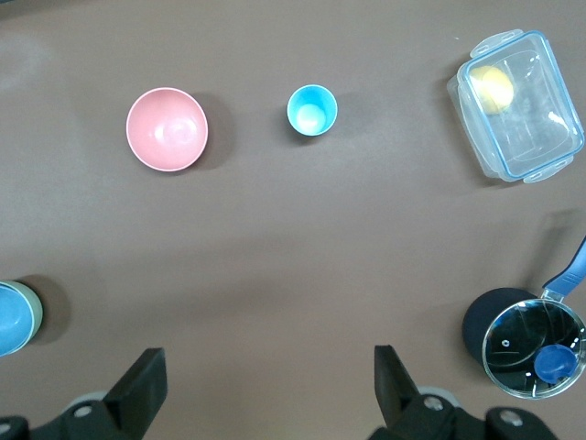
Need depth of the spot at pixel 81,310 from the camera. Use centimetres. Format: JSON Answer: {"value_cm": 66.6}
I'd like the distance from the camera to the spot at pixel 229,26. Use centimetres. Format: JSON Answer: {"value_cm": 60.5}
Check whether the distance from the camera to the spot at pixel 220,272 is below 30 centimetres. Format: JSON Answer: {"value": false}
